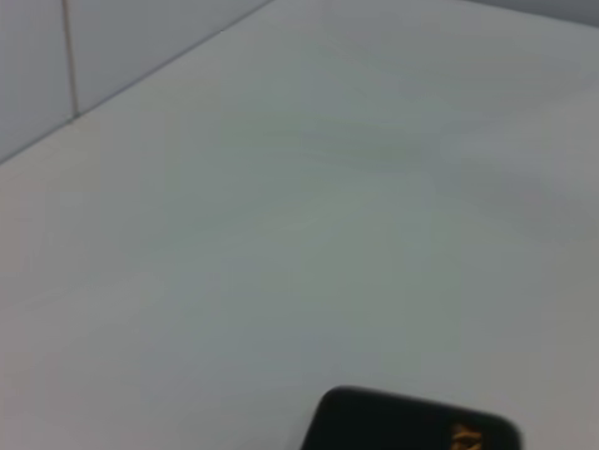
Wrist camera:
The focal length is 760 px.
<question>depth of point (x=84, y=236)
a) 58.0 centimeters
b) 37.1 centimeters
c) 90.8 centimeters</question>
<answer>b) 37.1 centimeters</answer>
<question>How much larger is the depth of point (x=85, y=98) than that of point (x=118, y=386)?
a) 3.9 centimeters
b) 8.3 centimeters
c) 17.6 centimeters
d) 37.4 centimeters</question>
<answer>c) 17.6 centimeters</answer>
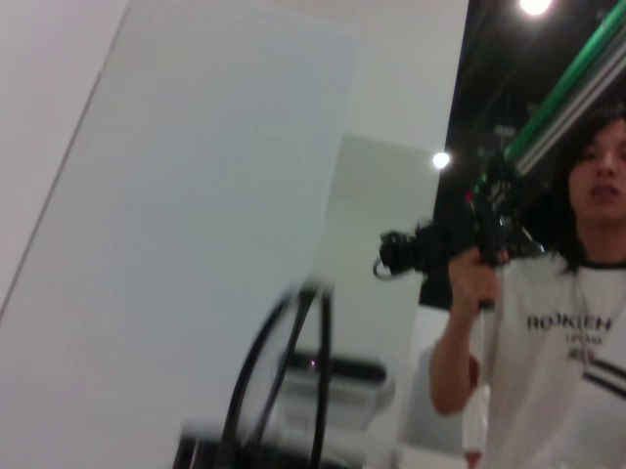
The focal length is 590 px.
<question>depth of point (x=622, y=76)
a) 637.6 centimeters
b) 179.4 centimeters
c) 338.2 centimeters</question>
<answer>c) 338.2 centimeters</answer>
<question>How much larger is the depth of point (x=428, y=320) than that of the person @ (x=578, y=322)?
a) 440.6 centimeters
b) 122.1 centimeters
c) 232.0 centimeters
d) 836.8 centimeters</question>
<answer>c) 232.0 centimeters</answer>
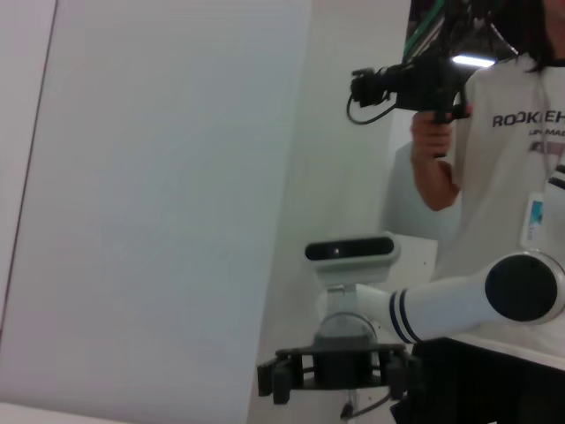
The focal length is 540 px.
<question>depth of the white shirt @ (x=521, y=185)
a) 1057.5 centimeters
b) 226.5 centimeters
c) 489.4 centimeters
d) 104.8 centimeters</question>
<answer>d) 104.8 centimeters</answer>
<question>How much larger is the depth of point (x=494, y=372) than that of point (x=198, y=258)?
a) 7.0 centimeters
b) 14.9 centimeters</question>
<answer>b) 14.9 centimeters</answer>
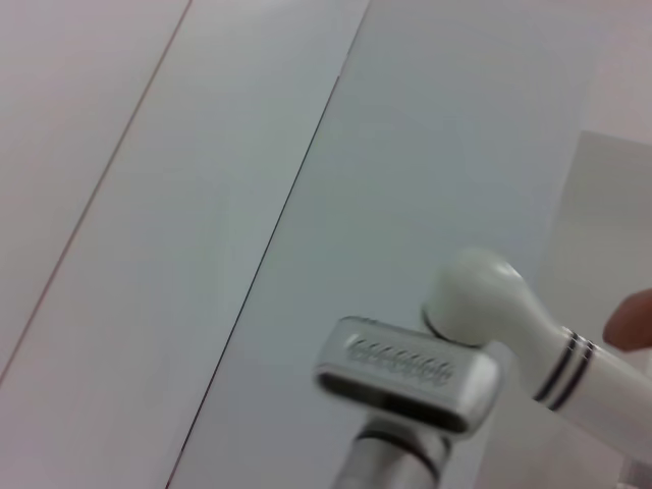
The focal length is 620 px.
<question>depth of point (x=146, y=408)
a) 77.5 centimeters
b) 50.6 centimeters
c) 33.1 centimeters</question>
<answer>a) 77.5 centimeters</answer>
